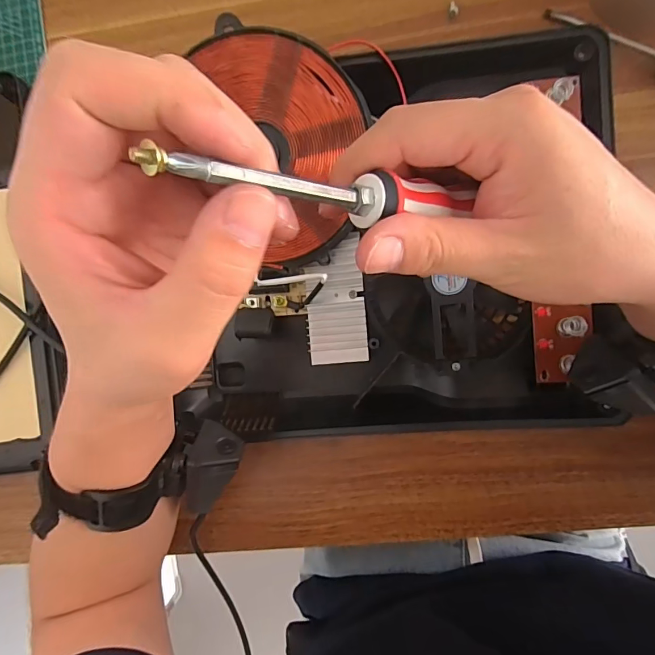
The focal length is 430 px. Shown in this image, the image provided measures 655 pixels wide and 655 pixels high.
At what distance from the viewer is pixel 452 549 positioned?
1.279 ft

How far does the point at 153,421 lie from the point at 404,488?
0.216m

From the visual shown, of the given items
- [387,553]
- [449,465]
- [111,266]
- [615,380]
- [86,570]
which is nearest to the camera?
[111,266]

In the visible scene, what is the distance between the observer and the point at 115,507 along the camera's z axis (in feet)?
0.799

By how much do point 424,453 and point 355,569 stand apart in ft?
0.574

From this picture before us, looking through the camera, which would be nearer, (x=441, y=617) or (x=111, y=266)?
(x=111, y=266)

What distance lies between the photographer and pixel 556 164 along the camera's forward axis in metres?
0.143

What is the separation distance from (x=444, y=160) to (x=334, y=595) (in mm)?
454

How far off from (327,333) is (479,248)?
7.41 inches

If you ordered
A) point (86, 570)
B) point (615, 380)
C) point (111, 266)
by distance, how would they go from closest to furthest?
point (111, 266)
point (615, 380)
point (86, 570)

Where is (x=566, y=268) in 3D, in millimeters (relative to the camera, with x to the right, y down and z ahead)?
(91, -22, 158)

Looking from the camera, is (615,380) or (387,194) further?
(615,380)

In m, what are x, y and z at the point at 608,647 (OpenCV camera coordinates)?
(0.166, 0.189, 0.237)

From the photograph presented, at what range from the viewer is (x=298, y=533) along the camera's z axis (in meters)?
0.363

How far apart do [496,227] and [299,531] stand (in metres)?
0.308

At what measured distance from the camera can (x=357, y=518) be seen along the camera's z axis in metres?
0.353

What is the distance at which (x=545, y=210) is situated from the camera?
15.0cm

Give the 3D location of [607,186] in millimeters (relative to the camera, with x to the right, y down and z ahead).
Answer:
(99, -50, 147)

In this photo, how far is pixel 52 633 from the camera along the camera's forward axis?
28.4 cm

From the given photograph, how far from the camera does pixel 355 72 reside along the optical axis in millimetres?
363

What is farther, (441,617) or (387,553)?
(387,553)

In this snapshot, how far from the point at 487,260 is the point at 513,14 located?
0.312 metres

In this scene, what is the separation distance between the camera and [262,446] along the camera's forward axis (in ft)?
1.185
